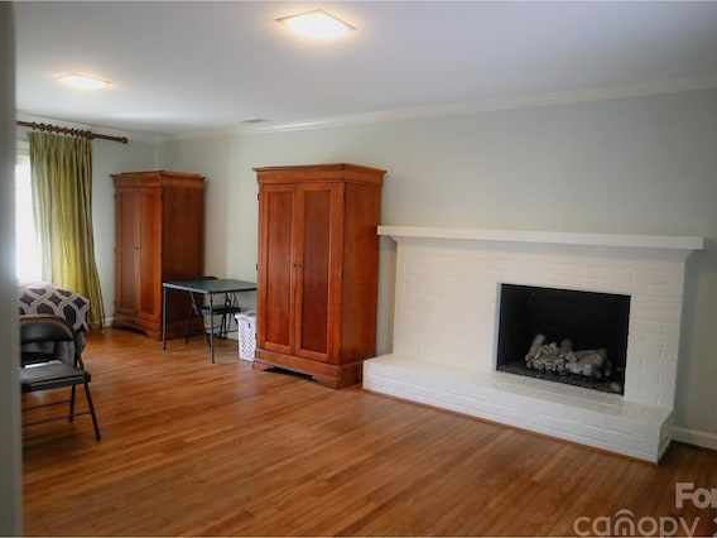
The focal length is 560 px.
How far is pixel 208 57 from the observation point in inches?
133

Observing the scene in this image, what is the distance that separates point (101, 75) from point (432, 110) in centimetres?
246

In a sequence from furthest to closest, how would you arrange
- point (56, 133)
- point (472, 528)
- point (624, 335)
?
point (56, 133)
point (624, 335)
point (472, 528)

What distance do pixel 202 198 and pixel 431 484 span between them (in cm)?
462

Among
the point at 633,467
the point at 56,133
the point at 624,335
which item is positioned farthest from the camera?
the point at 56,133

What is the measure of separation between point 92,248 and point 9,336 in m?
6.02

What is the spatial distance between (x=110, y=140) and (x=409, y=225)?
389 centimetres

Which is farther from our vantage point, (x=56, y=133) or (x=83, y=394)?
(x=56, y=133)

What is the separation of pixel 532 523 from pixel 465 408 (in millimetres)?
1466

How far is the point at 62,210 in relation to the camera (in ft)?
19.9

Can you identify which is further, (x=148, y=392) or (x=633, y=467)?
(x=148, y=392)

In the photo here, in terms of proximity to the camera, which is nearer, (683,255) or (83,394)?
(683,255)

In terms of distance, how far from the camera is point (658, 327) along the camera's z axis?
3.50 metres

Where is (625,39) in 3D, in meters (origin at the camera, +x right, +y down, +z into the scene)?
(1.34, -1.15, 2.78)

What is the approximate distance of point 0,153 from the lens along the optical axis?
83 centimetres

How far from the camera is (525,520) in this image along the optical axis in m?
2.55

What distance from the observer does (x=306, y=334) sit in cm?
475

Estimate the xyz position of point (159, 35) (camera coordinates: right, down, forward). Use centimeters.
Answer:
(-106, -125, 304)

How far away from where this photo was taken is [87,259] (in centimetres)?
629

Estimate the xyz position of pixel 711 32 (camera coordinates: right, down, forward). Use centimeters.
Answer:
(169, -113, 263)

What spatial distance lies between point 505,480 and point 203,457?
167 cm

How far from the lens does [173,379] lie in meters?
4.69

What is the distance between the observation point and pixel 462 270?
433 cm
